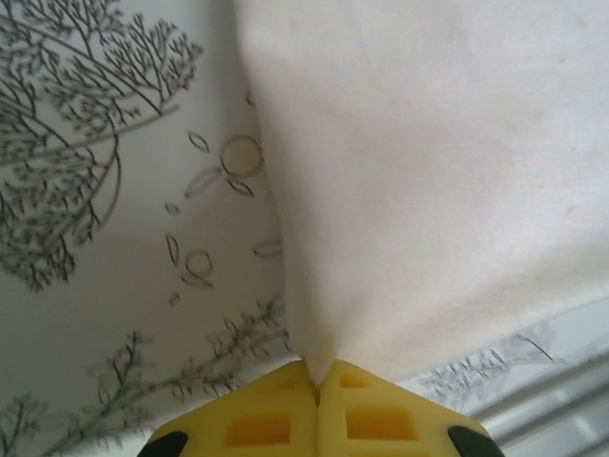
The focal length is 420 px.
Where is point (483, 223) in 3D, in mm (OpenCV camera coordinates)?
(48, -1, 111)

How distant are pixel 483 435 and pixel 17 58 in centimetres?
9.8

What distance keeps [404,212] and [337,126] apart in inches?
1.07

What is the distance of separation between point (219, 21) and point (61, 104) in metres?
0.03

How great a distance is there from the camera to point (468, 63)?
0.10 meters

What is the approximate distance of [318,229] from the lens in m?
0.10

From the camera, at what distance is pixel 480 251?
11.2cm

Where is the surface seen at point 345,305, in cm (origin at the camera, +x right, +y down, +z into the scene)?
(1.0, 1.9, 10.2)

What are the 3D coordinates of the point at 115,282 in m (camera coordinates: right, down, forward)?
(-0.040, 0.011, 0.089)

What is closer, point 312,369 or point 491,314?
point 312,369

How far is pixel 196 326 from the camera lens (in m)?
0.10

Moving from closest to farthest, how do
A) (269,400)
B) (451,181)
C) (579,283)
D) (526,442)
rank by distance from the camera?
(269,400)
(451,181)
(579,283)
(526,442)

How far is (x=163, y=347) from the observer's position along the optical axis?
96 mm

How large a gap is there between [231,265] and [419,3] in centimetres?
7.1

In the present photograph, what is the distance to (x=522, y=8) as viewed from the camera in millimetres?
98

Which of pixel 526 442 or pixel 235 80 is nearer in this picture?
pixel 235 80

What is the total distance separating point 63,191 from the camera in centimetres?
8.0

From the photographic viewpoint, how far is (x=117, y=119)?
0.08 metres

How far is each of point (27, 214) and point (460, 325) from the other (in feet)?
0.35

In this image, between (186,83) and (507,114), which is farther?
(507,114)

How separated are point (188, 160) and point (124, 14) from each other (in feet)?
0.09

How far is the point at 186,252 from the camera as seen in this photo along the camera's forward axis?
92 millimetres

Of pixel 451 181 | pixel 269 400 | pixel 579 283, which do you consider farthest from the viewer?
pixel 579 283
